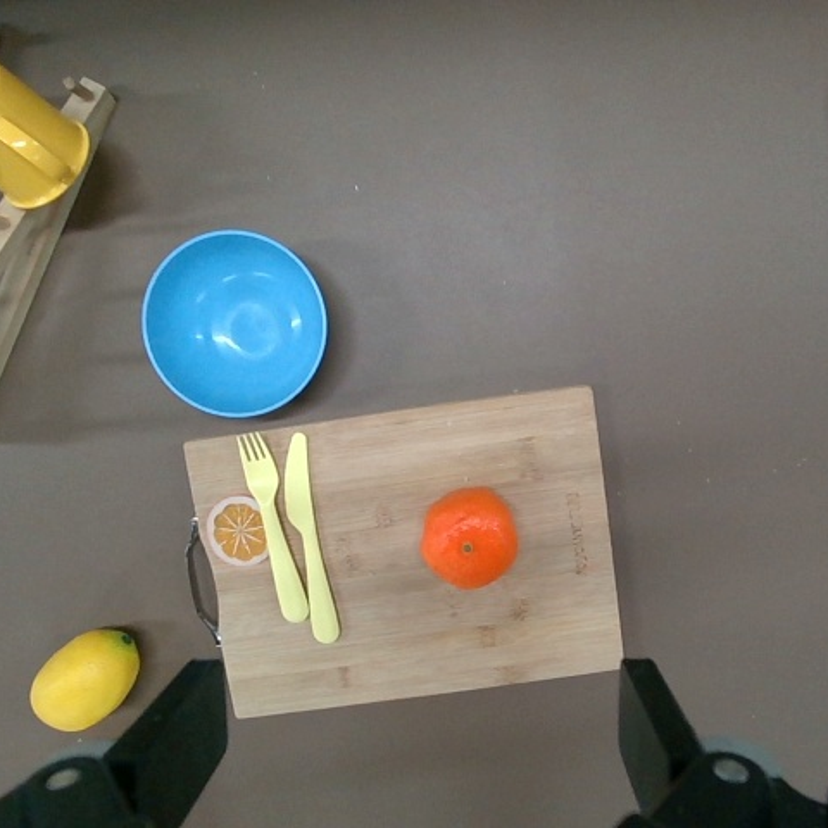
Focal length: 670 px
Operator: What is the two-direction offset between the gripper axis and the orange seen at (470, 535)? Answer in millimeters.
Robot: Right 12 mm, down 47 mm.
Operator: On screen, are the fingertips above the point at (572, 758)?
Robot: Yes.
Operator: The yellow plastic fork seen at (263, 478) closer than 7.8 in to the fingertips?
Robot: No.
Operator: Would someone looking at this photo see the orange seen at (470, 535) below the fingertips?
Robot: No.
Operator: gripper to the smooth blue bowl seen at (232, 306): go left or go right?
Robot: Left.
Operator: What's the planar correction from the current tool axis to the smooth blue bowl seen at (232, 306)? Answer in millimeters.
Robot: Left 172 mm, up 120 mm.
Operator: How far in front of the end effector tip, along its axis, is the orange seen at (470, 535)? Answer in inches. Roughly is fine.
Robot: ~12 in.
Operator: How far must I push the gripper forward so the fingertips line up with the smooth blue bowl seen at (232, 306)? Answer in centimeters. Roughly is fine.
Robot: ~36 cm.
